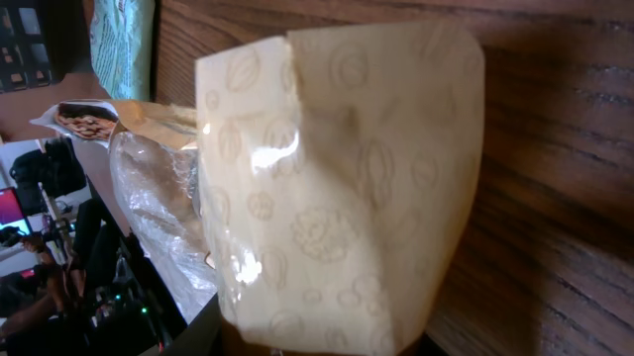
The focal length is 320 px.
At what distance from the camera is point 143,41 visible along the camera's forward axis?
0.236m

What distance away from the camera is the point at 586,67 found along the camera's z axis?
0.075m

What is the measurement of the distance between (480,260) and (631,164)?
0.158 feet

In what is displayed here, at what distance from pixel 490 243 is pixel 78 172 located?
416.7cm

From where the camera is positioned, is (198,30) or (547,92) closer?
(547,92)

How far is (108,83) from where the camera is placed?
283 millimetres

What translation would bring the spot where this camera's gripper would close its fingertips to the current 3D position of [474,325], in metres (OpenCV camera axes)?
(0.058, 0.019, 0.020)

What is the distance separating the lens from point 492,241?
102mm

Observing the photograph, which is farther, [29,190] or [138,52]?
[29,190]

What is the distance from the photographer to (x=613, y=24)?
0.070 m

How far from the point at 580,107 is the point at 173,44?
237mm

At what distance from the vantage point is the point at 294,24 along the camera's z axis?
0.139 metres

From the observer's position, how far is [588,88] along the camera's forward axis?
0.249 feet

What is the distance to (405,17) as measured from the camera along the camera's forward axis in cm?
10.3

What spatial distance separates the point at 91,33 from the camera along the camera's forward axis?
0.278 meters

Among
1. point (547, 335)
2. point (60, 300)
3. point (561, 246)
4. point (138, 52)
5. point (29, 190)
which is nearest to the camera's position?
point (547, 335)

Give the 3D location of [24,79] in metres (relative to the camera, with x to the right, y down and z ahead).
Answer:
(-0.331, -0.111, 0.364)

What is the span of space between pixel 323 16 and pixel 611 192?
4.26 inches

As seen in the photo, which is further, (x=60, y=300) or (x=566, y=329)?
(x=60, y=300)

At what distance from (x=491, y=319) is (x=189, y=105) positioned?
22.5 cm

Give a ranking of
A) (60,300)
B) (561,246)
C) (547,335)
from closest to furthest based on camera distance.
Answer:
(547,335), (561,246), (60,300)

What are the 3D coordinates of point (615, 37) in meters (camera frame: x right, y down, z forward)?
(0.067, -0.031, 0.071)

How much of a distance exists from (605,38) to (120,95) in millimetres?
307

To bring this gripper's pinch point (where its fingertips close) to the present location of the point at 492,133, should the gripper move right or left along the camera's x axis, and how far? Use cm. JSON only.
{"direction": "right", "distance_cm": 5.2}

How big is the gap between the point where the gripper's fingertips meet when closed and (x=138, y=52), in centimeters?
23.7

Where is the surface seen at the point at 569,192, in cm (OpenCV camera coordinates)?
(6.7, 0.4, 8.4)

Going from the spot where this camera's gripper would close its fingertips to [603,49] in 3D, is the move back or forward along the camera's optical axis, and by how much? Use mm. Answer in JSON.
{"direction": "back", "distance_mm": 22}
